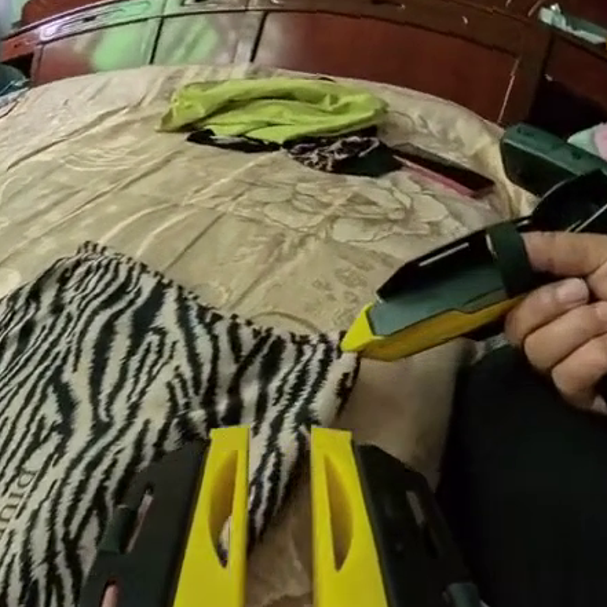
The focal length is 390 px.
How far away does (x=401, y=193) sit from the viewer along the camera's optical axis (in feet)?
1.977

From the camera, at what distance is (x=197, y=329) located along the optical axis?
0.325 meters

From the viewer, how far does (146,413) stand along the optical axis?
266 mm

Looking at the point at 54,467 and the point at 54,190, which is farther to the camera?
the point at 54,190

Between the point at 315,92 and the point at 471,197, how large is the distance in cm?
37.8

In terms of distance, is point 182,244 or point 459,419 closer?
point 459,419

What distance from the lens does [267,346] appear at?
0.323m

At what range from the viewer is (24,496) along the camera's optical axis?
21.0 centimetres

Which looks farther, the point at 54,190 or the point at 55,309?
the point at 54,190

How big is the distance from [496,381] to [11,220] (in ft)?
2.465

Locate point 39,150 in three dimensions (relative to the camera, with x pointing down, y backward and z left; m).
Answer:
(-0.433, -0.838, 0.627)

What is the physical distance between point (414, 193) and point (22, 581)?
0.660 metres

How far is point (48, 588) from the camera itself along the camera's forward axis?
0.161 metres

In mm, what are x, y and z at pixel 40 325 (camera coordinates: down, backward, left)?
(5, -350, 266)

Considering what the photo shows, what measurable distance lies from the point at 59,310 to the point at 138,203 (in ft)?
0.917

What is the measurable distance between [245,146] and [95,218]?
1.099 ft

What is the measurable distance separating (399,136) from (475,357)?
528 mm

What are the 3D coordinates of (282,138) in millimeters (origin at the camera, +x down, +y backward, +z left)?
(-320, -743, 35)

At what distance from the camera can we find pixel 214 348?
0.312 metres

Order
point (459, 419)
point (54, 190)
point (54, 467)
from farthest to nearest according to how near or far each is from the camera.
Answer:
point (54, 190), point (459, 419), point (54, 467)

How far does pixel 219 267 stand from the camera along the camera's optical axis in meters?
0.445

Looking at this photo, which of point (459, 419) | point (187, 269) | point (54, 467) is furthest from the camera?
point (187, 269)

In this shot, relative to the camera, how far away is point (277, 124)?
77.2 centimetres
